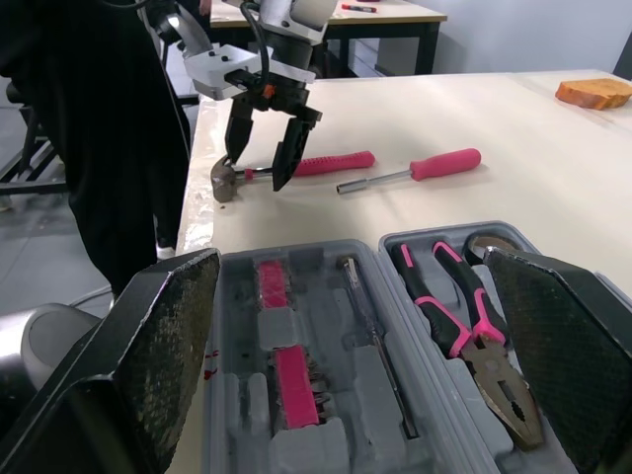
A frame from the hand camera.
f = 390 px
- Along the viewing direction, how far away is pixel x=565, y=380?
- 0.069 meters.
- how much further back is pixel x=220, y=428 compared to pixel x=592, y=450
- 0.130 meters.
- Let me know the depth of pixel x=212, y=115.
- 0.585 meters.
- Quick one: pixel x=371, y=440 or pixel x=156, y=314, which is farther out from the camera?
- Pixel x=371, y=440.
